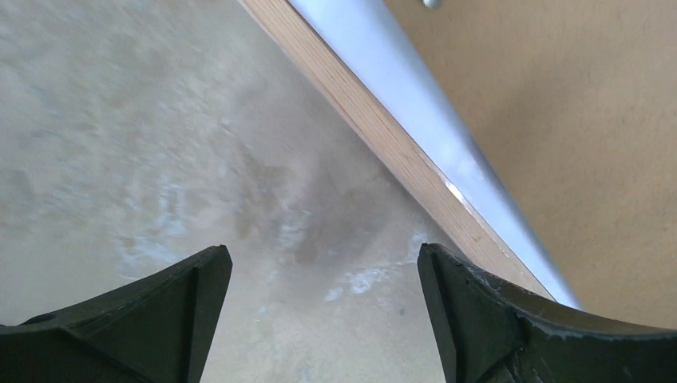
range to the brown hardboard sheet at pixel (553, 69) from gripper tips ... 140 mm
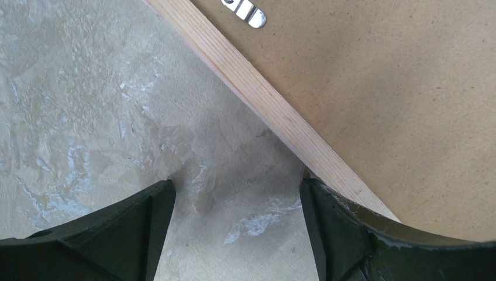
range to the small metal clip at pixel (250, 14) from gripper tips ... 92 mm
